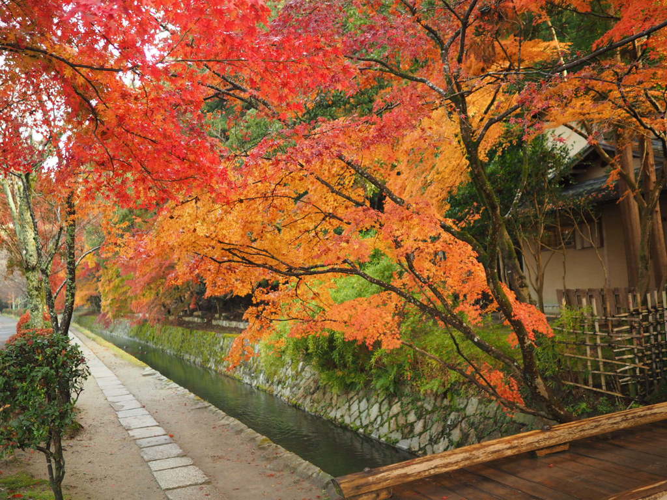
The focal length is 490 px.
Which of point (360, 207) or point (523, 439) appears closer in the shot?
point (523, 439)

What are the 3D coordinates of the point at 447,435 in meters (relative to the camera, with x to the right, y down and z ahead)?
(2.07, 3.36, 8.80)

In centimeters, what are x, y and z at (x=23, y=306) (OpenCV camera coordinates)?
(-3373, 619, 5291)

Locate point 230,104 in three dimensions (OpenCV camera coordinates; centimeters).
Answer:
(-224, -316, 1055)

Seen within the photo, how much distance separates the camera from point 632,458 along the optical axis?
489 cm

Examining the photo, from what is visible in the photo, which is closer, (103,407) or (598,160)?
(103,407)

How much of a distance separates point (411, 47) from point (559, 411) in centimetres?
520

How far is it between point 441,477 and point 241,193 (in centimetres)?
408

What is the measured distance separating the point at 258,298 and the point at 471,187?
22.6ft

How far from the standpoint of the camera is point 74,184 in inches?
281

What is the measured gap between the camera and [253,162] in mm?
6102

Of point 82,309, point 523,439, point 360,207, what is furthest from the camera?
point 82,309

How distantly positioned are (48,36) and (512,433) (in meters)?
8.12

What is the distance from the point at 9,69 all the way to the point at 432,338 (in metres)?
7.85

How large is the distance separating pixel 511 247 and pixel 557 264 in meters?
8.15

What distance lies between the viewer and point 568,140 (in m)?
14.7

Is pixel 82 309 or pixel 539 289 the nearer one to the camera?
pixel 539 289

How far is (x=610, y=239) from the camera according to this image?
42.8ft

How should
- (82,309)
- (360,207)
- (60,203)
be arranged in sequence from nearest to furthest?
(360,207) < (60,203) < (82,309)

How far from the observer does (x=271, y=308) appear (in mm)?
8102

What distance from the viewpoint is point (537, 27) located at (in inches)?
380

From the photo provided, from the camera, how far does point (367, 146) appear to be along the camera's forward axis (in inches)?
251

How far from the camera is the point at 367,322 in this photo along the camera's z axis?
8.53 m
